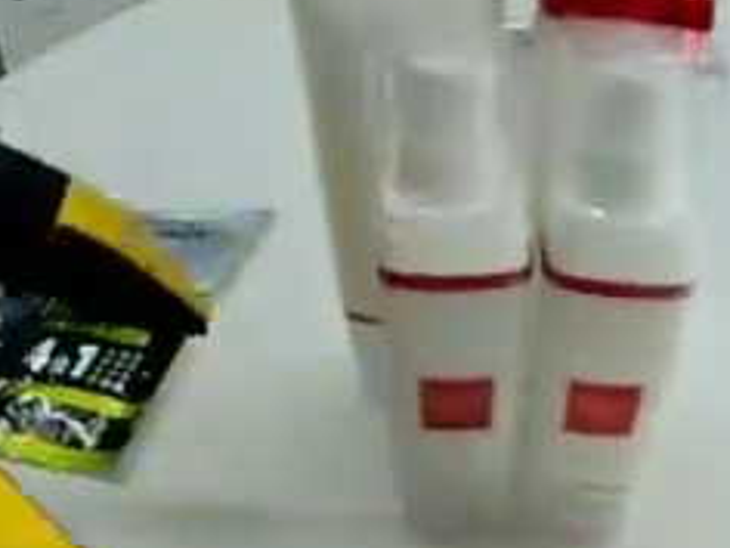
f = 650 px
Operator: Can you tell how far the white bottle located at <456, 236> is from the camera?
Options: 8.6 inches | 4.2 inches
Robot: 4.2 inches
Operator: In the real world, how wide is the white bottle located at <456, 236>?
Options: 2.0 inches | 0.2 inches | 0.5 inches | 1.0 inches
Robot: 1.0 inches
